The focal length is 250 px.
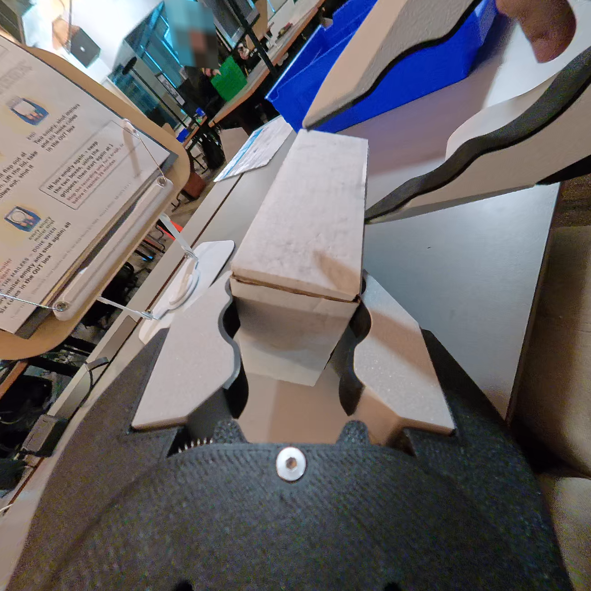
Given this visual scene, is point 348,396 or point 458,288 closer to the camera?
point 348,396

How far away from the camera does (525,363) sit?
0.644ft

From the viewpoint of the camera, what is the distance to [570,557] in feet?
0.456

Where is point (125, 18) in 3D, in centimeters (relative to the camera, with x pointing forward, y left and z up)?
(498.3, 342.4, 557.0)

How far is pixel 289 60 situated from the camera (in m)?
2.266

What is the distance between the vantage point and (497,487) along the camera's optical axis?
50 mm

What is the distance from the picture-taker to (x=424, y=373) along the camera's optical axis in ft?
0.243

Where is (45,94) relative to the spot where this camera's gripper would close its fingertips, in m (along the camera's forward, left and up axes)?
(0.144, 0.299, 0.226)

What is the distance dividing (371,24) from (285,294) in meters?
0.090

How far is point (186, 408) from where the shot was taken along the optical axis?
0.064 m

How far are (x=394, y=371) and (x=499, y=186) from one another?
0.083m

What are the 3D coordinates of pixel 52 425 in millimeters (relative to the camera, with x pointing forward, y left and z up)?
(443, 434, -232)

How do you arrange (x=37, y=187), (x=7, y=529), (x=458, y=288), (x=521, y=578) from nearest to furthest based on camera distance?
1. (x=521, y=578)
2. (x=458, y=288)
3. (x=37, y=187)
4. (x=7, y=529)

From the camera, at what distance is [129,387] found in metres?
0.069

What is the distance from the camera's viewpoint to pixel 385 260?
0.724 ft

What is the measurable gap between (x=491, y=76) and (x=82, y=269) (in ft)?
1.637

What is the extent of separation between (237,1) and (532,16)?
4.748 feet

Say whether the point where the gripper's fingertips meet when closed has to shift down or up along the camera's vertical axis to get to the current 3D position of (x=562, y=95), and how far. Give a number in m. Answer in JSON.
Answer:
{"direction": "up", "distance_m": 0.048}

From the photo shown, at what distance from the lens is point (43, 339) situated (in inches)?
10.95

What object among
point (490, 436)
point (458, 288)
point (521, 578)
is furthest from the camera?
point (458, 288)

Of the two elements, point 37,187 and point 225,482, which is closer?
point 225,482

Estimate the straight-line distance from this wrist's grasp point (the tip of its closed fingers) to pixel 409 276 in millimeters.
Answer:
101

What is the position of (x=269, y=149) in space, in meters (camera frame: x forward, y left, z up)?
(0.604, 0.063, 0.357)

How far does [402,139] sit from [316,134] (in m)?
0.183

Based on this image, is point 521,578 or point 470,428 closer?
point 521,578

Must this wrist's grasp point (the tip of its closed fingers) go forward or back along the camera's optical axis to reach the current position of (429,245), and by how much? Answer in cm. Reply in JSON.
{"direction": "forward", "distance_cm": 4.9}

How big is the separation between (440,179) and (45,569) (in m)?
0.146
